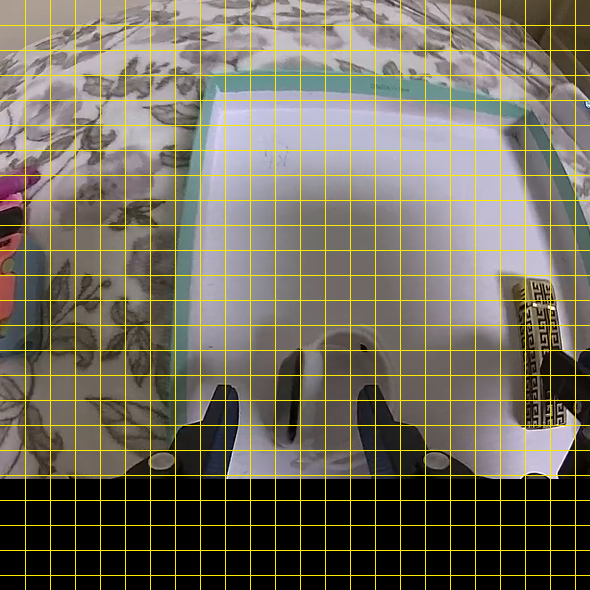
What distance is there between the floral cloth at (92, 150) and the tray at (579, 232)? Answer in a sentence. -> I'd say 32.4 cm.
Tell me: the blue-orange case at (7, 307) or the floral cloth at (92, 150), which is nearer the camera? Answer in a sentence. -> The blue-orange case is closest.
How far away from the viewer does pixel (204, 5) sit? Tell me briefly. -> Maybe 31.6 cm.
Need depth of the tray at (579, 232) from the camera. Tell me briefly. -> 17.3 cm from the camera.
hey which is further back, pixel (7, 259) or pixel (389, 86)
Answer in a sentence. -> Pixel (389, 86) is further.
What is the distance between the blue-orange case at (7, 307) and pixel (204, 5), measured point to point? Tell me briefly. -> roughly 34.2 cm
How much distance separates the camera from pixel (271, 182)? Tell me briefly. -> 19.7 cm from the camera.
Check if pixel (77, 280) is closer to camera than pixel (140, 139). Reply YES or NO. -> YES
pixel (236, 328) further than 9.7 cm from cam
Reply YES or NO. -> YES
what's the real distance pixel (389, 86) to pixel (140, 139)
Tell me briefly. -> Around 16.6 cm.
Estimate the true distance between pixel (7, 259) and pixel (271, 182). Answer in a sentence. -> The distance is about 16.0 cm.
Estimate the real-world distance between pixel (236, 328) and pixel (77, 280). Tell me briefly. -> approx 9.6 cm
